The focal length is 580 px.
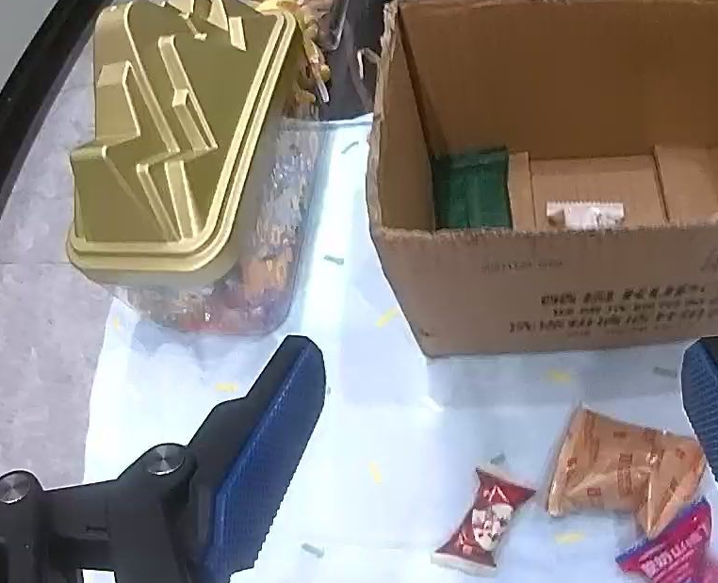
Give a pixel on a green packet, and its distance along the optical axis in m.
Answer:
(471, 189), 0.368 m

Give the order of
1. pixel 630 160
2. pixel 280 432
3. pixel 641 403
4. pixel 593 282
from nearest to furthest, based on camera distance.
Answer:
pixel 280 432 → pixel 593 282 → pixel 641 403 → pixel 630 160

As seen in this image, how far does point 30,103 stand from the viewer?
4.042 ft

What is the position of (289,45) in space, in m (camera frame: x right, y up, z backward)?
(-0.052, 0.160, -0.362)

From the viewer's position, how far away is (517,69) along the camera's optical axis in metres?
0.305

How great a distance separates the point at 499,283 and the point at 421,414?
0.125 metres

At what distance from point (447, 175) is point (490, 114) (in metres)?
0.053

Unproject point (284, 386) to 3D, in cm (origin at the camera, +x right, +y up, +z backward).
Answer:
(-1.4, -1.7, -10.4)

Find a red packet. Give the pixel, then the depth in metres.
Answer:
[688, 575], 0.231 metres

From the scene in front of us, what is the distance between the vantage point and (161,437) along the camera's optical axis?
36.9 cm

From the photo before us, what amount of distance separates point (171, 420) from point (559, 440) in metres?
0.245

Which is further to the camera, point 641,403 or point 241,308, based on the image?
point 241,308

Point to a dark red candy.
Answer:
(482, 524)

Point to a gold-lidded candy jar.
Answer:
[181,137]

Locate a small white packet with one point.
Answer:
(584,215)

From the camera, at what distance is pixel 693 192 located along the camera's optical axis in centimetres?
33.2

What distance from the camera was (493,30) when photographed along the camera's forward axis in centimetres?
28.2

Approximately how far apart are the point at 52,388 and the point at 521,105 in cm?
93.3

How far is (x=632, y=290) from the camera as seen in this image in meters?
0.238

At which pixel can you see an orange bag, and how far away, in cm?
(617, 472), 25.9 cm

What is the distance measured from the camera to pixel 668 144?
344mm

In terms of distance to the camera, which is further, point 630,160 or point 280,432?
point 630,160

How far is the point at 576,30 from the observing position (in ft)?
0.893
